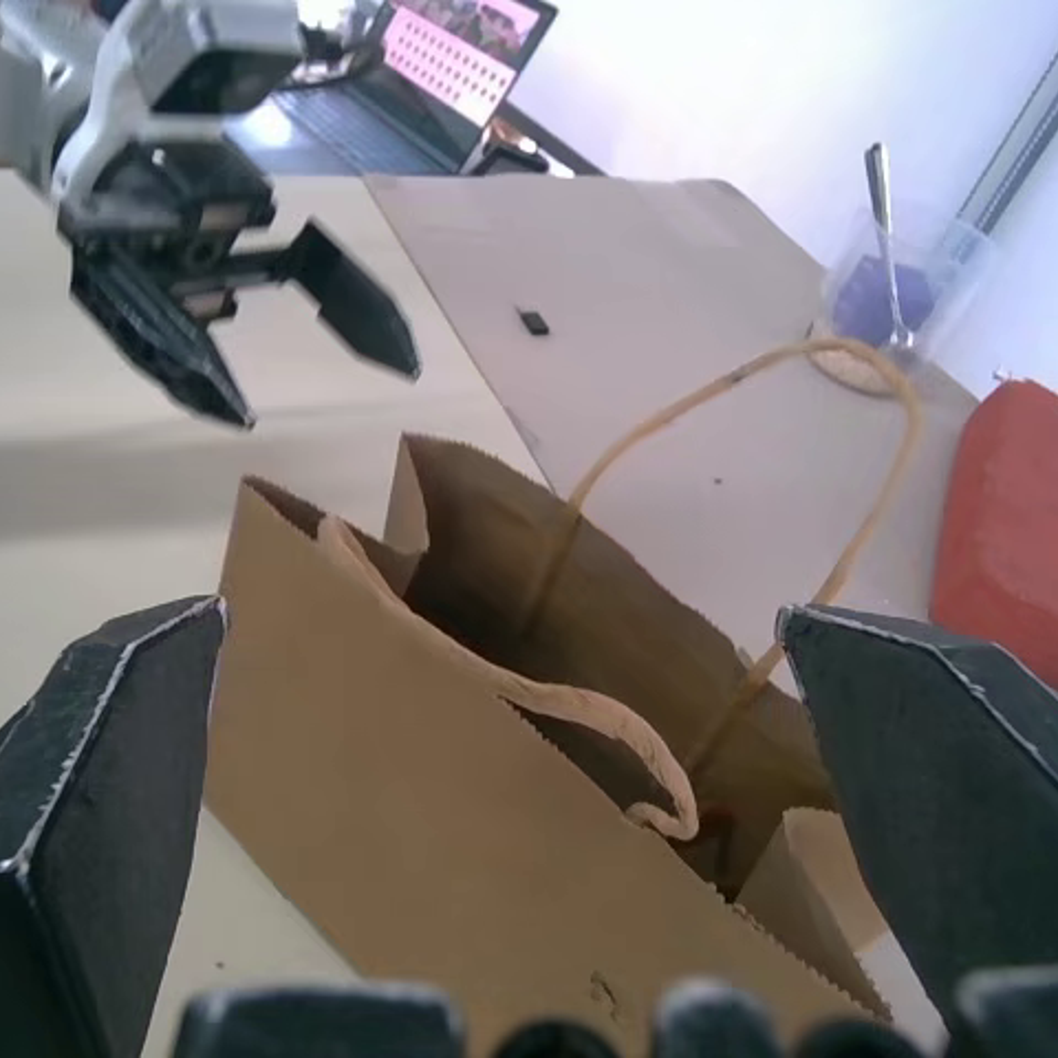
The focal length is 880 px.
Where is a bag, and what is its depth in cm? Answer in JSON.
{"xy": [433, 770], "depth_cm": 21.5}
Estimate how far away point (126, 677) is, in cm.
7.3
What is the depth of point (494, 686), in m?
0.196
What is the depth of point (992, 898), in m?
0.068
